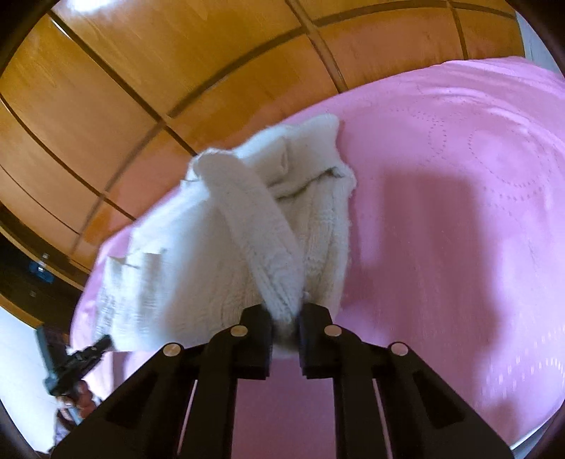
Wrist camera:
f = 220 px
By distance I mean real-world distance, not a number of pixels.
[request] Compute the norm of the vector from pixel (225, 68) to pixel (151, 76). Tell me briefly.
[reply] 161mm
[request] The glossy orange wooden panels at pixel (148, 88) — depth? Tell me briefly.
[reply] 322mm.
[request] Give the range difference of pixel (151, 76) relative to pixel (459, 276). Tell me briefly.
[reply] 193mm farther.
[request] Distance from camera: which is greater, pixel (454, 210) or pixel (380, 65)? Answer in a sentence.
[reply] Pixel (380, 65) is the farther one.
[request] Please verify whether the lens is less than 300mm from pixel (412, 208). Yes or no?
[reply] yes
